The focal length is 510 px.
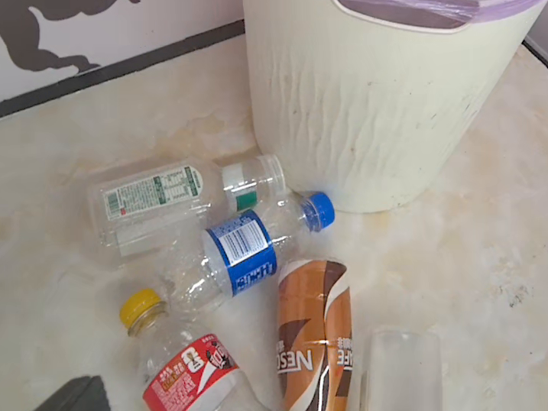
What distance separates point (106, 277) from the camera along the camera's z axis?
476 millimetres

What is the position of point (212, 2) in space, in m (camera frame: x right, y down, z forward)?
(-0.076, -0.241, 0.634)

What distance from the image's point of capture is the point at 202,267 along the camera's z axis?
428 mm

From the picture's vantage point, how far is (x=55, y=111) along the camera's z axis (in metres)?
0.557

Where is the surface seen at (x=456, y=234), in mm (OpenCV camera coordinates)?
(185, 26, 503)

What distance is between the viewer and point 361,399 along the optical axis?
15.82 inches

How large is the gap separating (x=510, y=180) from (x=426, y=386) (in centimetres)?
25.6

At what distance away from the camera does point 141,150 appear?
0.537 m

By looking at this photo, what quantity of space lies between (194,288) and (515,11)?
0.984ft

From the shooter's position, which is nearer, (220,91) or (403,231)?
(403,231)

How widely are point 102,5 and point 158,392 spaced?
0.386m

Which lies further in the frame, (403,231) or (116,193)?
(403,231)

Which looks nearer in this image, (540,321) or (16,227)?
(540,321)

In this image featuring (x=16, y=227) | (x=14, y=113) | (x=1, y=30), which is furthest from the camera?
(x=14, y=113)

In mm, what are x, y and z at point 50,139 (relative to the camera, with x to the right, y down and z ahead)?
(-216, -66, 541)

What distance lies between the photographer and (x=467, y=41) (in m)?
0.301

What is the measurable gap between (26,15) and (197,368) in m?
0.378

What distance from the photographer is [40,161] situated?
52.8 cm

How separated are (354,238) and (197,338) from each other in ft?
0.575

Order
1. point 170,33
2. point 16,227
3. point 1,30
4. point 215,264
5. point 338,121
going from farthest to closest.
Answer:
point 170,33 > point 1,30 > point 16,227 > point 215,264 > point 338,121

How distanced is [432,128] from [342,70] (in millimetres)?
96

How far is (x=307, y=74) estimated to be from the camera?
364 mm

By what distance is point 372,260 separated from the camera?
48.9 centimetres
